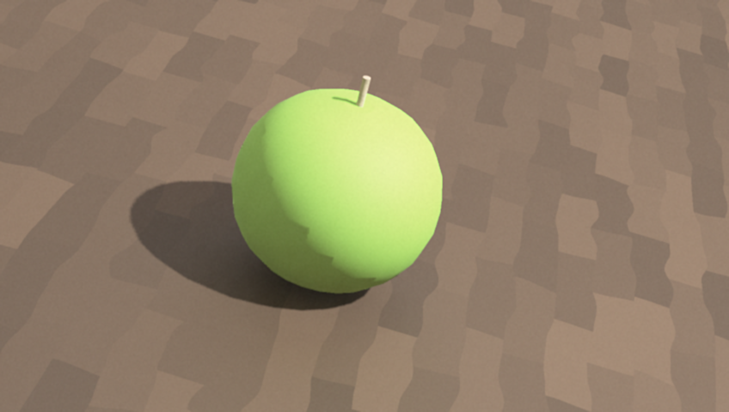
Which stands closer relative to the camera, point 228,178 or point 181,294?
point 181,294

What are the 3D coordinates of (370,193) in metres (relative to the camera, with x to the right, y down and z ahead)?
(0.002, -0.004, 0.419)

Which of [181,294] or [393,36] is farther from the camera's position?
[393,36]

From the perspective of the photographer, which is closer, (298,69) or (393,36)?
(298,69)

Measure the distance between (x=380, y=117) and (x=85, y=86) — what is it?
0.162 metres

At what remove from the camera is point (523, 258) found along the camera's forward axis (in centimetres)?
50.9

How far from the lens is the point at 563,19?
0.746m

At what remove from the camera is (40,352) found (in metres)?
0.395

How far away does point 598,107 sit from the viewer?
2.134 ft

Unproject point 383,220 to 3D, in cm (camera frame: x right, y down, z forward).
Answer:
(0.6, 0.4, 42.3)

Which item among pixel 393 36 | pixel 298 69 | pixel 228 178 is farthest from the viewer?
pixel 393 36

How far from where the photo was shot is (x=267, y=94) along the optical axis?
57.7 centimetres

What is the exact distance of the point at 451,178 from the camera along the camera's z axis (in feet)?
1.806

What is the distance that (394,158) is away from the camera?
1.394 ft

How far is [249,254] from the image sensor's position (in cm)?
46.6

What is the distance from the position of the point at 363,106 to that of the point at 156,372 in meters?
0.109

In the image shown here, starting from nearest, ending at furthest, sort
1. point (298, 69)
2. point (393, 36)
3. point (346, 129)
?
1. point (346, 129)
2. point (298, 69)
3. point (393, 36)

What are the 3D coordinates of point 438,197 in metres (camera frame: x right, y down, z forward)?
(0.024, -0.003, 0.443)

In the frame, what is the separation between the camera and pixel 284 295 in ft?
1.475

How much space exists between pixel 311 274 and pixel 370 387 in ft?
0.137

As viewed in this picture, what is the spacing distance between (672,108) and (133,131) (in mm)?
286

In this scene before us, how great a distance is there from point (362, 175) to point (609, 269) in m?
0.140
